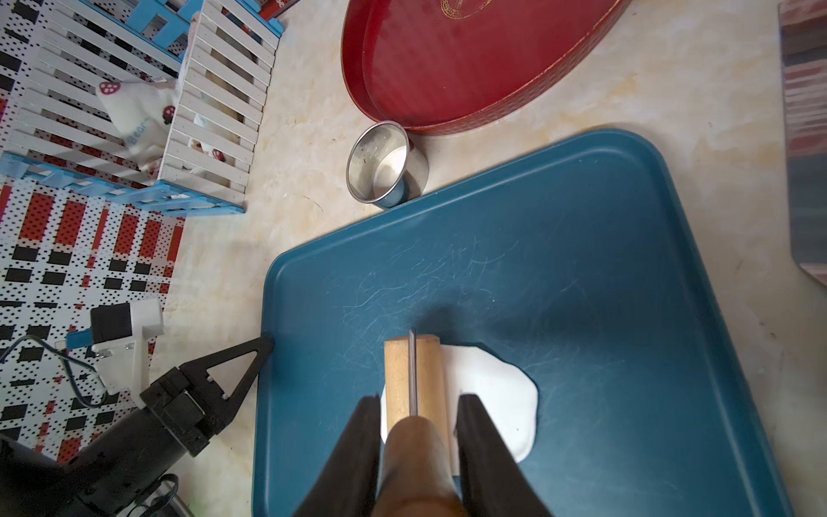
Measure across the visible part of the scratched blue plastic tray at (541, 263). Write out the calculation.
Physical size ≈ 36.7 cm
Edges: (262, 323), (723, 323)
Apparent size = 723 - 262 = 461 px
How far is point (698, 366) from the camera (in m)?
0.141
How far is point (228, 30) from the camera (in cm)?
40.6
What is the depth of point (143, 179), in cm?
51.1
